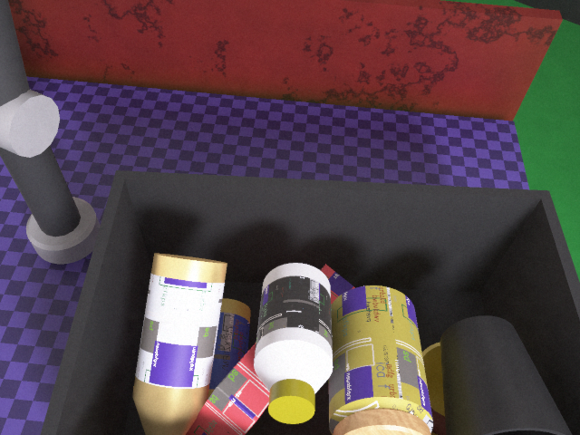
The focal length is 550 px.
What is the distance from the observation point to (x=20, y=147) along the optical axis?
1.540 feet

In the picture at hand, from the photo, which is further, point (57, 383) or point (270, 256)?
point (270, 256)

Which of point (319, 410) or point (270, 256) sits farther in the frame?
point (270, 256)

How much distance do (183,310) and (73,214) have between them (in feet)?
0.846

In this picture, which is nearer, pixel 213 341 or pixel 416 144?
pixel 213 341

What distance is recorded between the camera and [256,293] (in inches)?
23.67

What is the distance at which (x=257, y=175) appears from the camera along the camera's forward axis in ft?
2.318

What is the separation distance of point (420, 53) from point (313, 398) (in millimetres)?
540

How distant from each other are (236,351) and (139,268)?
0.125m

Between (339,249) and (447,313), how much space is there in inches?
5.79

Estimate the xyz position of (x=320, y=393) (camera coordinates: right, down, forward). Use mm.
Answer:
(30, 172, 538)

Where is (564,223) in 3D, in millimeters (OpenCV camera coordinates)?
(909, 20, 1828)

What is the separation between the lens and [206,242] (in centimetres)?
54.8

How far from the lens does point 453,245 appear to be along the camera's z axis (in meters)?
0.540

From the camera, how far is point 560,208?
1.864m

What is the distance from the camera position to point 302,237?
537 millimetres

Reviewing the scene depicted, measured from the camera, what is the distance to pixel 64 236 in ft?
1.958

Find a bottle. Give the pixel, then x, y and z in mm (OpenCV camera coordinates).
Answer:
[294,340], at (3, 82, 366)
